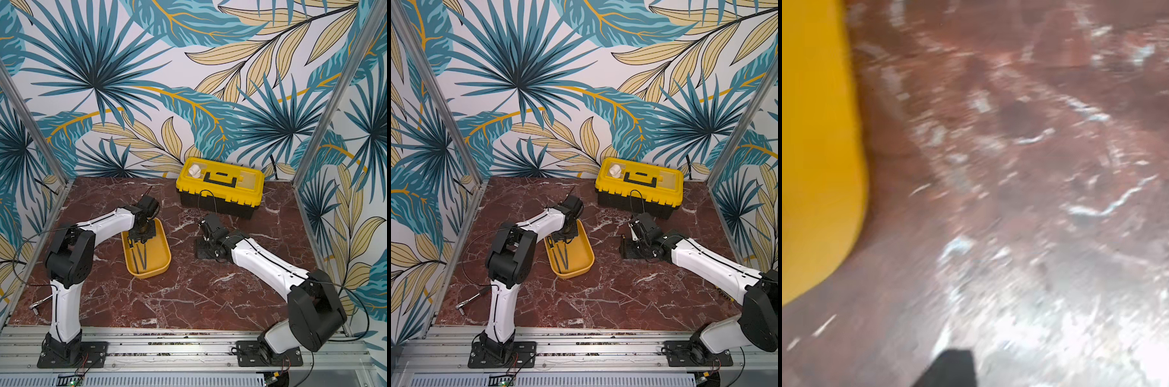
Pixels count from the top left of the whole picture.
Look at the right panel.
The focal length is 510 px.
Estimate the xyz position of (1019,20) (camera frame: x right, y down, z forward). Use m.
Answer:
(0.017, -0.065, 0.204)

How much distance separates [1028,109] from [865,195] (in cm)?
7.7

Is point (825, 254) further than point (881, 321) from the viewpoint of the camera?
No

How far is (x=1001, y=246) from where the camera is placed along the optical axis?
8.80 inches

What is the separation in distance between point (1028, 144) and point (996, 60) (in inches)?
1.36

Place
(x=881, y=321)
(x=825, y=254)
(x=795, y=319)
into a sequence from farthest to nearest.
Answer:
(x=795, y=319) → (x=881, y=321) → (x=825, y=254)

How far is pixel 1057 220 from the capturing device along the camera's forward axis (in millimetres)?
210

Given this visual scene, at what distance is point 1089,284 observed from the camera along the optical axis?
208 millimetres

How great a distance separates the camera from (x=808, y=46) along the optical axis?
0.213 m

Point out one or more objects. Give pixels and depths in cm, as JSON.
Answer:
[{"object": "bench", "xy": [1044, 30], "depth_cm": 20.0}]

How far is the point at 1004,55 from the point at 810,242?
0.304 ft

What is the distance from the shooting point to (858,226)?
243 mm

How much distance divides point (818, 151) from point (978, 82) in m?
0.062

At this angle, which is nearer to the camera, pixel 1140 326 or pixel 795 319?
pixel 1140 326

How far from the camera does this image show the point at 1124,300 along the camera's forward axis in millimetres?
202

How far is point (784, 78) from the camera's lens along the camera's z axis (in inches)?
7.84

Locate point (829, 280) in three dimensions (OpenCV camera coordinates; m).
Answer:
(-0.059, 0.032, 0.266)

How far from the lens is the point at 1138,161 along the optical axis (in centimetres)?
19.0
